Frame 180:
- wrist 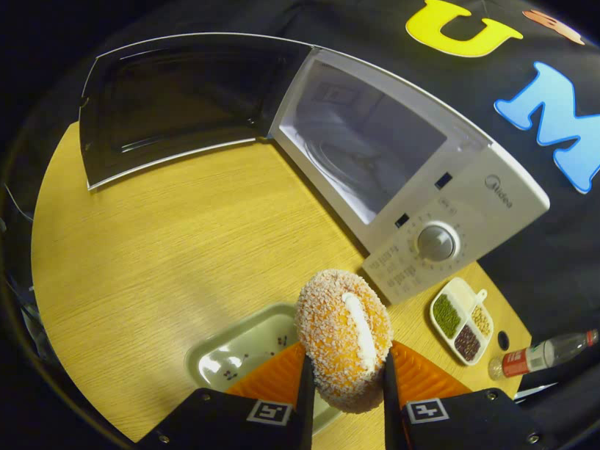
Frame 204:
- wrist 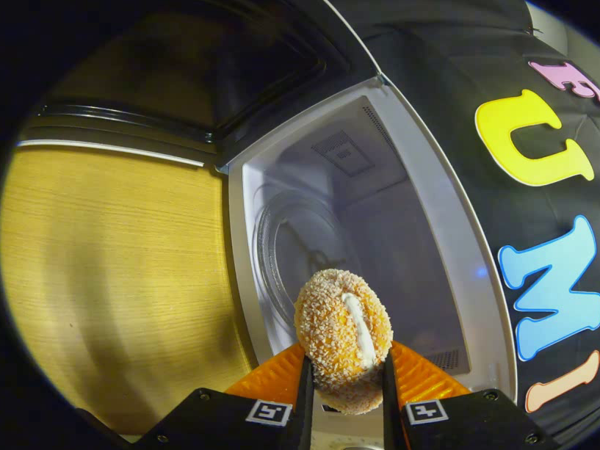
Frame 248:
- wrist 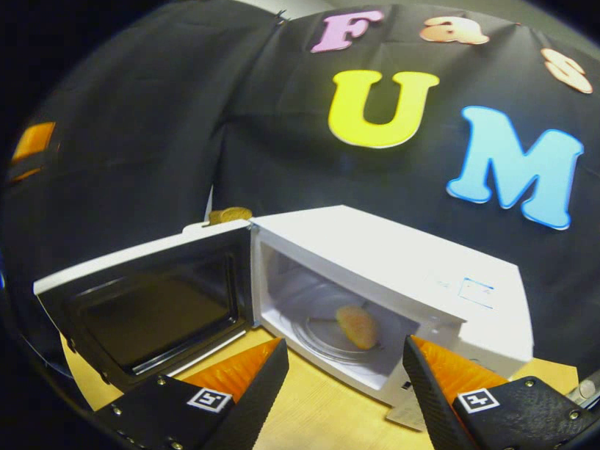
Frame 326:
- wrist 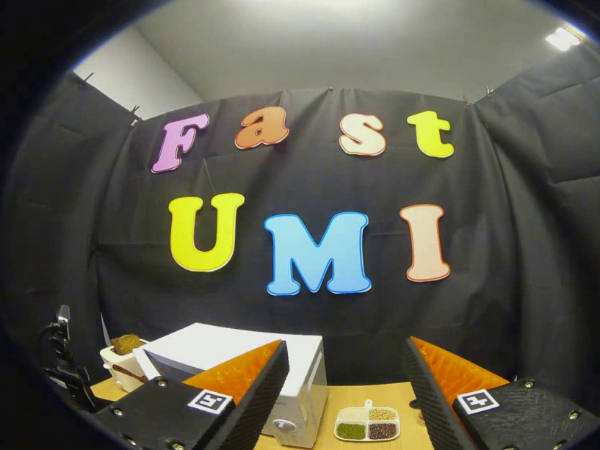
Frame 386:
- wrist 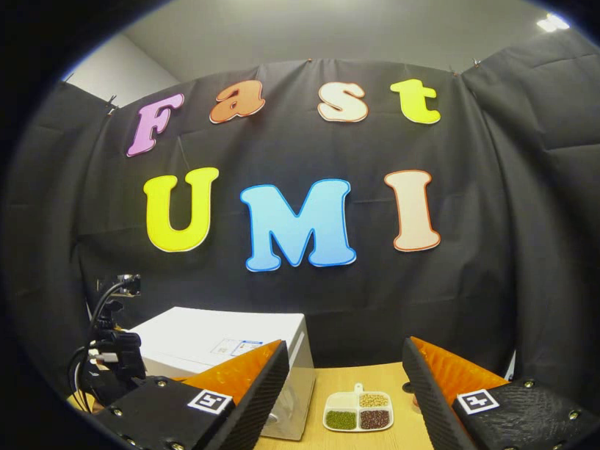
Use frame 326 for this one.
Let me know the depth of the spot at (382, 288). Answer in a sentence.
The camera sees the spot at (382, 288) at a depth of 0.669 metres.
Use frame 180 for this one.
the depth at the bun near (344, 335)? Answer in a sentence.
Looking through the camera, the bun near (344, 335) is about 0.109 metres away.
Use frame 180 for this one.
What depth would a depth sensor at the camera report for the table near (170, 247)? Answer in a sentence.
The distance from the camera to the table near (170, 247) comes out to 0.248 metres.
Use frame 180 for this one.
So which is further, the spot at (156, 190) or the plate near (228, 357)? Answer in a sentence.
Depth comparison of the spot at (156, 190) and the plate near (228, 357): the farther is the spot at (156, 190).
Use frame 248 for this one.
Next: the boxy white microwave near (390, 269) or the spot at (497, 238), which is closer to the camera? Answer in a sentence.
Of the boxy white microwave near (390, 269) and the spot at (497, 238), the shallower in depth is the boxy white microwave near (390, 269).
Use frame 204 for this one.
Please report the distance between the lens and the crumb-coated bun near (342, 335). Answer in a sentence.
Along the camera's viewing axis, the crumb-coated bun near (342, 335) is 0.108 metres out.
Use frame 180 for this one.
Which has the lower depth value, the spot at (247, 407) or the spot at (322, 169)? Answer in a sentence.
The nearer to the camera, of the spot at (247, 407) and the spot at (322, 169), is the spot at (247, 407).
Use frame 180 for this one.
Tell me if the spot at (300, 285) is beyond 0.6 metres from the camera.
Nope.
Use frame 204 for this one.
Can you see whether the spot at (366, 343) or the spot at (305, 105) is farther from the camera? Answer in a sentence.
Ranking the spot at (366, 343) and the spot at (305, 105) by depth, the farther comes out as the spot at (305, 105).
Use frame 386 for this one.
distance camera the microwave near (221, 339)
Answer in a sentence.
The microwave near (221, 339) has a depth from the camera of 0.388 metres.
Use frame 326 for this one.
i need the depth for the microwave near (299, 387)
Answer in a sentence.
The photo places the microwave near (299, 387) at a depth of 0.296 metres.
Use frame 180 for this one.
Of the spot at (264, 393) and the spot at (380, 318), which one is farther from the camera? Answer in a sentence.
As for the spot at (380, 318) and the spot at (264, 393), the farther away is the spot at (380, 318).
